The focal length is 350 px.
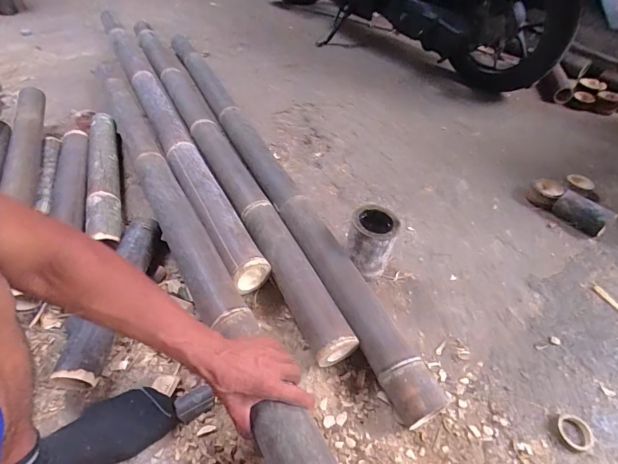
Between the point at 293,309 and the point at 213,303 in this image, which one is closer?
the point at 213,303

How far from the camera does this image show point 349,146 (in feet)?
3.597

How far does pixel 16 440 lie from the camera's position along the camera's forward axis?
1.215 feet

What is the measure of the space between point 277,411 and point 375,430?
20.1 centimetres

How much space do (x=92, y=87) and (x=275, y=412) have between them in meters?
1.588

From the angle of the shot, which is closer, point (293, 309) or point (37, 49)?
point (293, 309)

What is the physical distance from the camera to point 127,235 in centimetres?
72.9

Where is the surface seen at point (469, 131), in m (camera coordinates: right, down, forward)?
(0.568, -0.355, 1.226)

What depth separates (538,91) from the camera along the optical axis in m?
1.400

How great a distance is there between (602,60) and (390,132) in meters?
1.073

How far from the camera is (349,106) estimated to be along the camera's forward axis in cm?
132.1

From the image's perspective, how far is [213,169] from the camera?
3.054ft

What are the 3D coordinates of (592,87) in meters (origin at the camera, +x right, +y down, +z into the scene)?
(1.156, -0.590, 1.413)

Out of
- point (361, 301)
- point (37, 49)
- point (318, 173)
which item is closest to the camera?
point (361, 301)

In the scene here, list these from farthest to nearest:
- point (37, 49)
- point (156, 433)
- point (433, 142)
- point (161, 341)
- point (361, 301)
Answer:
1. point (37, 49)
2. point (433, 142)
3. point (361, 301)
4. point (156, 433)
5. point (161, 341)

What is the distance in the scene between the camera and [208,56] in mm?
1484

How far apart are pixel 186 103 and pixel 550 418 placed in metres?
1.230

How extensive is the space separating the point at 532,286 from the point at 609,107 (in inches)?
42.88

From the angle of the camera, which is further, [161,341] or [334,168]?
[334,168]

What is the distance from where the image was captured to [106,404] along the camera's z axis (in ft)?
1.774

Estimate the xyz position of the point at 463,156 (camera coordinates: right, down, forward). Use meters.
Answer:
(0.555, -0.270, 1.244)

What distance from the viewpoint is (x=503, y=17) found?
1181 mm

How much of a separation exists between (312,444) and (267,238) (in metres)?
0.406
